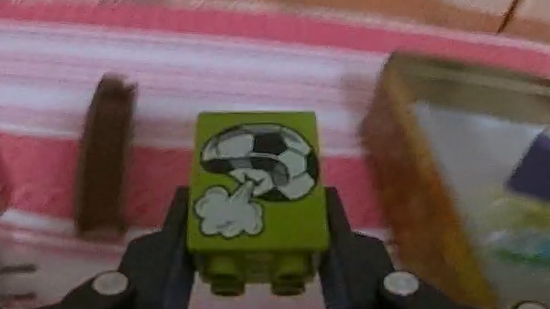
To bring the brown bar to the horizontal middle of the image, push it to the right.
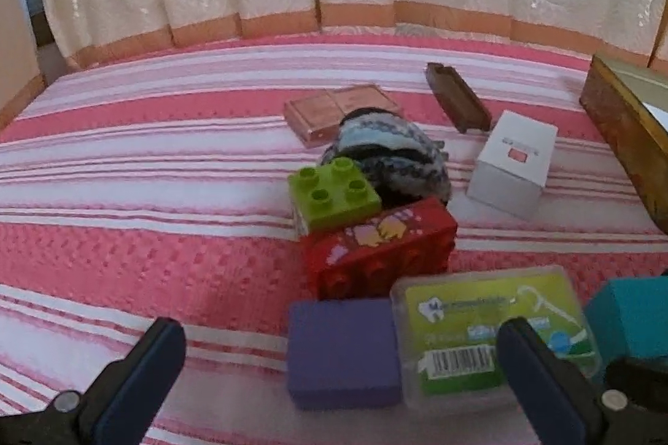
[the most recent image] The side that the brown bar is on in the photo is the right.
